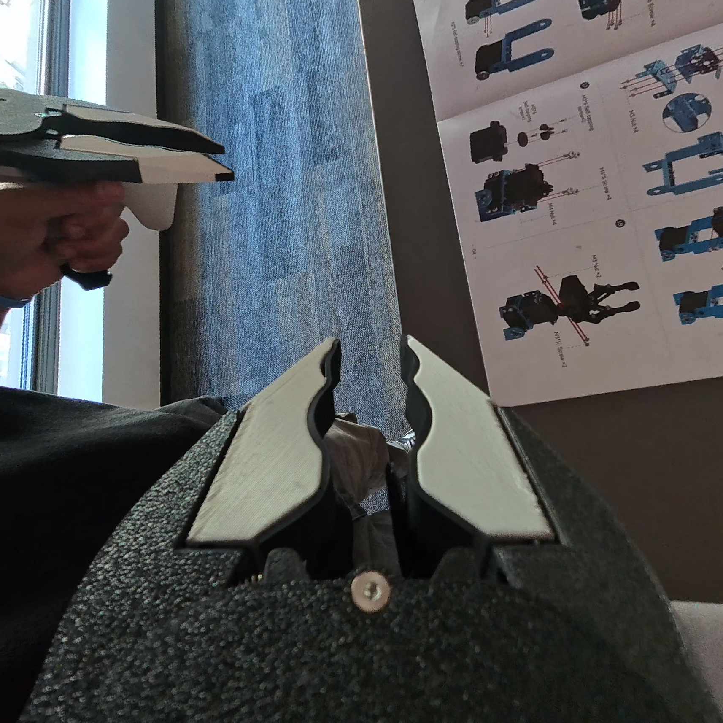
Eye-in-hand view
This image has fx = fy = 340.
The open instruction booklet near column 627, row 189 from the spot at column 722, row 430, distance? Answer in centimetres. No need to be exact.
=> 15 centimeters
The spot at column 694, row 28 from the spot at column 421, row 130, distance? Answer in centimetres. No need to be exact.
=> 17 centimeters
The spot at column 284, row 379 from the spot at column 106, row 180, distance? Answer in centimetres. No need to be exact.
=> 23 centimeters
